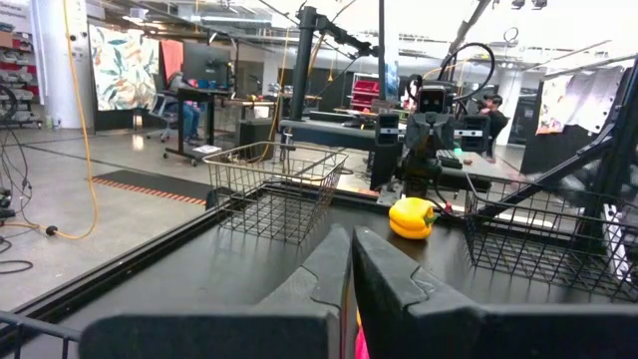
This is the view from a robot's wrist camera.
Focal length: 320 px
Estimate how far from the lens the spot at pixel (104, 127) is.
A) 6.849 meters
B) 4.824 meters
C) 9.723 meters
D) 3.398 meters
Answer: B) 4.824 meters
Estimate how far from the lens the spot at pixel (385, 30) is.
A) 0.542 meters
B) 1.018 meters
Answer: B) 1.018 meters
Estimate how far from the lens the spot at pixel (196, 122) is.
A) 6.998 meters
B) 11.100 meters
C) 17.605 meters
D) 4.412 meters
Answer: D) 4.412 meters
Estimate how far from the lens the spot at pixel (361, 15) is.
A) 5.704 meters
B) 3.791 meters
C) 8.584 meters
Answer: B) 3.791 meters
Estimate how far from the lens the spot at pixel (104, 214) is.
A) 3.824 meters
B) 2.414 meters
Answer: B) 2.414 meters
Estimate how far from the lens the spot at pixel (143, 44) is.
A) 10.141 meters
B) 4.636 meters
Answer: B) 4.636 meters
